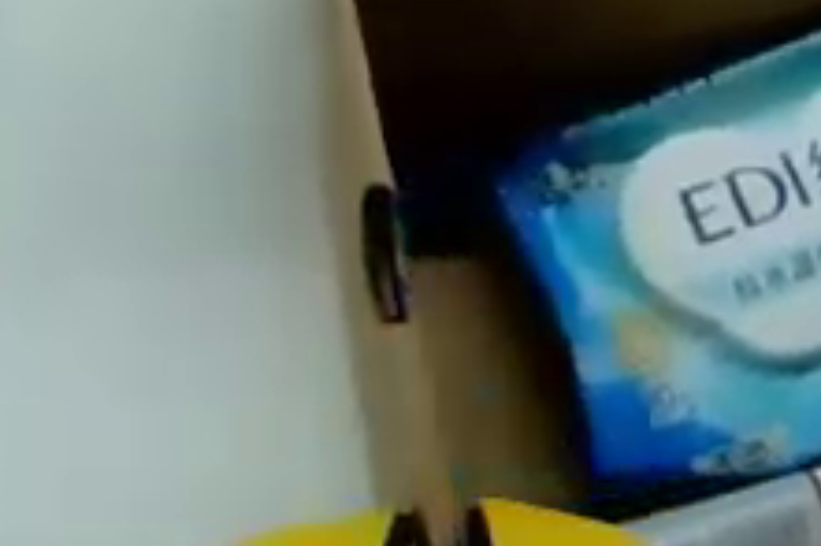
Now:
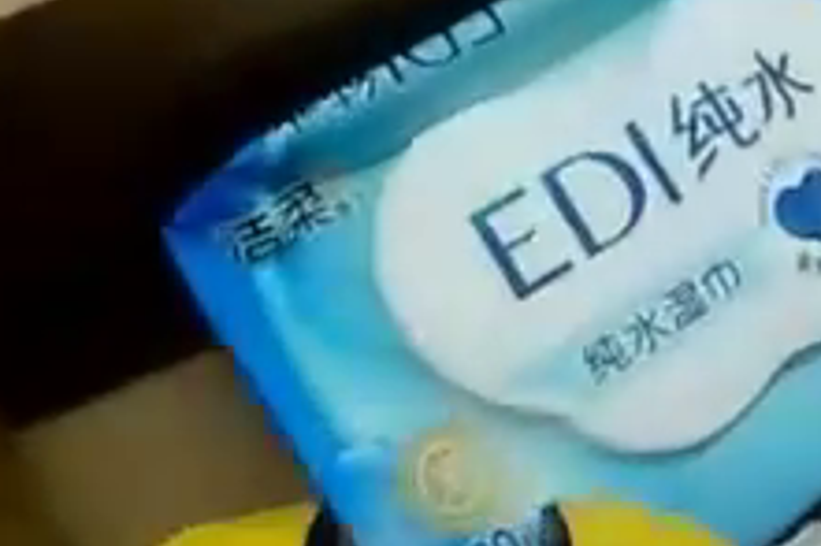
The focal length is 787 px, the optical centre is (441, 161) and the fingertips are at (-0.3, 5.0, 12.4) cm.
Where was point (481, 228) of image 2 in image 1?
[684, 200]
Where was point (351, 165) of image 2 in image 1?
[611, 157]
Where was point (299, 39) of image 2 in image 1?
[593, 72]
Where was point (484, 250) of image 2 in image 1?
[684, 213]
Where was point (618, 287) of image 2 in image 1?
[763, 248]
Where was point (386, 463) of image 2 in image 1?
[604, 327]
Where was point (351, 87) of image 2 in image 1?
[618, 109]
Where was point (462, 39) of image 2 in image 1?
[688, 90]
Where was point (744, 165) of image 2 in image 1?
out of view
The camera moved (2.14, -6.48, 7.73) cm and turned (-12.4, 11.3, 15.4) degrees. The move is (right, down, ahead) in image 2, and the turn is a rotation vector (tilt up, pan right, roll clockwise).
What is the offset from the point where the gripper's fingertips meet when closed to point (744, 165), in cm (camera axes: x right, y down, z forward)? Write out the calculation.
Same point in image 1: out of view, so can't triangulate
Depth by eye ~ 14.0 cm
Right of the camera ~ 5.7 cm
Down from the camera ~ 0.1 cm
Offset = (right, down, depth) - fingertips = (5.7, 0.1, 14.0) - (-0.3, 5.0, 12.4) = (6.0, -4.9, 1.6) cm
Would the fingertips close on that exact spot? no
